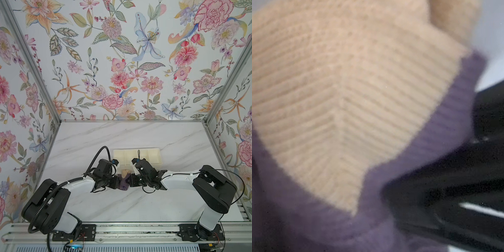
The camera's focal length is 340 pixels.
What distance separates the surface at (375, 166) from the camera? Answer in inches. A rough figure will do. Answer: Approximately 3 in.
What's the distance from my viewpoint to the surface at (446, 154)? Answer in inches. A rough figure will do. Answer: Depth: 4 in.
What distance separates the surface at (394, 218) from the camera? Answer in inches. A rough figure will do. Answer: The surface at (394, 218) sits about 4 in away.
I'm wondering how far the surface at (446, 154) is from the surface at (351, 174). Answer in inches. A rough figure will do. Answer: Estimated: 1 in.
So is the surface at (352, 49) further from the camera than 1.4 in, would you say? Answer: yep
